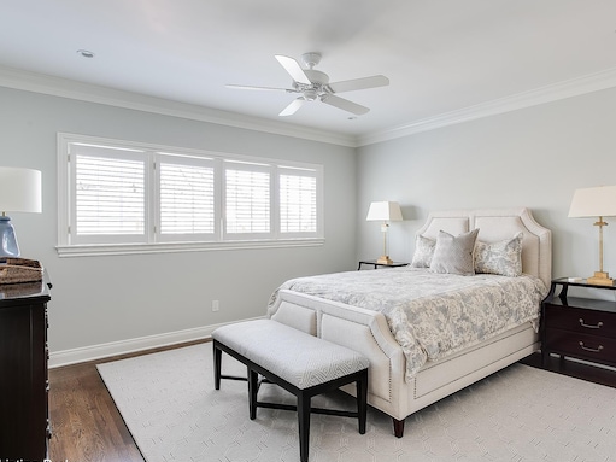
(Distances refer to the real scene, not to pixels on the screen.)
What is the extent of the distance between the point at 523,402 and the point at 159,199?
3860 mm

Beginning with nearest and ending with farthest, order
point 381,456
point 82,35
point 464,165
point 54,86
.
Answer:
point 381,456 < point 82,35 < point 54,86 < point 464,165

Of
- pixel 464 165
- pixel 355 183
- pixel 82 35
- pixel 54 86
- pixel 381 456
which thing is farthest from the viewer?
pixel 355 183

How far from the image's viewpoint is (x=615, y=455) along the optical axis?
2030mm

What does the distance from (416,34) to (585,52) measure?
4.66 feet

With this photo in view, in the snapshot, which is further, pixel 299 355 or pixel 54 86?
pixel 54 86

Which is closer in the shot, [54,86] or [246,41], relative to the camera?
[246,41]

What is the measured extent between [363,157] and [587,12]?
12.1 feet

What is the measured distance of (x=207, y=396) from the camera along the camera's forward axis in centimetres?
298

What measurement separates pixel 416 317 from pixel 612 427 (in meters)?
1.41

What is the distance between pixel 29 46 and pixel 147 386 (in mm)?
2735

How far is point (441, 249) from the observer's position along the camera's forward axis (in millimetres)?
3839

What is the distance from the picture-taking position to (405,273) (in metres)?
3.88

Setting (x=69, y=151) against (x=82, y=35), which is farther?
(x=69, y=151)

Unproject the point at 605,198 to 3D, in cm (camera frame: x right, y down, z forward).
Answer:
(240, -26, 295)

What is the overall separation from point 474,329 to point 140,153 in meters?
3.60

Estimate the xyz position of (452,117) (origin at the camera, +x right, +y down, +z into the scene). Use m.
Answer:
(1.74, -1.36, 4.52)

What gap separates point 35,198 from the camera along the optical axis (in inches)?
92.7

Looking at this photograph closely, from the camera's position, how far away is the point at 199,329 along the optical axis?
14.8ft

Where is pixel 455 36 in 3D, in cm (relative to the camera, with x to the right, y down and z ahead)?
(105, -138, 267)

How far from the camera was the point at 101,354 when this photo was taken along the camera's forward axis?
3.93 m

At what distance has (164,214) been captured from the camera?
4.31 meters

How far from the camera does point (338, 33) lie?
8.73ft
